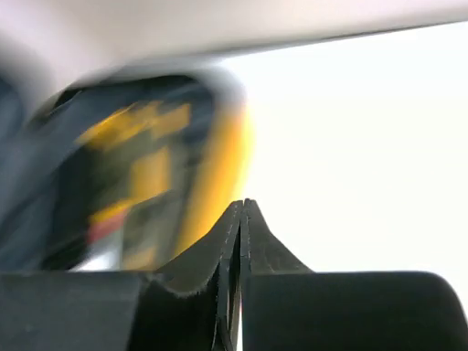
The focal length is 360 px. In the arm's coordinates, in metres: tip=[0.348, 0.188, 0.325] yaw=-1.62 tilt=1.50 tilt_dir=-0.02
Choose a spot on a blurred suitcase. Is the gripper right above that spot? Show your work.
Blurred suitcase: at (223, 160)
Going straight down, the gripper lands at: (376, 332)
Offset right in the image: about -0.151 m
Offset up in the image: about 0.222 m
Image right, in the arm's axes = (cos(yaw), sin(yaw)) = (cos(-1.62), sin(-1.62)) = (-0.049, -0.999)
Image up, in the arm's axes = (-sin(yaw), cos(yaw)) = (0.999, -0.049)
Move = offset right * image right + offset up * image up = -0.151 * (-0.049, -0.999) + 0.222 * (0.999, -0.049) = (0.229, 0.140) m
Target = tip + move = (0.348, 0.188) + (0.229, 0.140) = (0.577, 0.328) m
Distance to move = sqrt(0.229^2 + 0.140^2) = 0.268 m
Lined up (within 0.02 m)? 0.268 >= 0.02, so no
